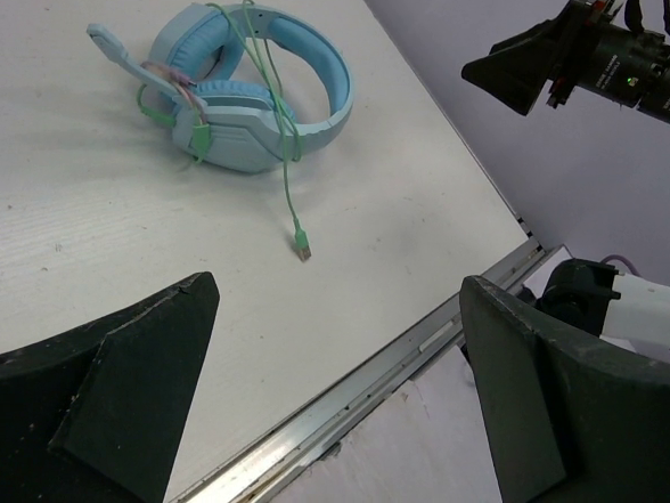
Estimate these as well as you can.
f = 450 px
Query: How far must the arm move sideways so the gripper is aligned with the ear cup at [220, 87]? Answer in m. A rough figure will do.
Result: Estimate: 0.11 m left.
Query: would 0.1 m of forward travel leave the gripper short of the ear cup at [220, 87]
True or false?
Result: true
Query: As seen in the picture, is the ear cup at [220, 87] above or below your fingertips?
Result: The ear cup at [220, 87] appears above the fingertips in the picture.
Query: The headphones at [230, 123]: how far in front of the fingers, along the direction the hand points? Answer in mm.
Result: Still 248 mm.
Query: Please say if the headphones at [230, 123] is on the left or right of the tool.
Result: Left, as far as I can tell.
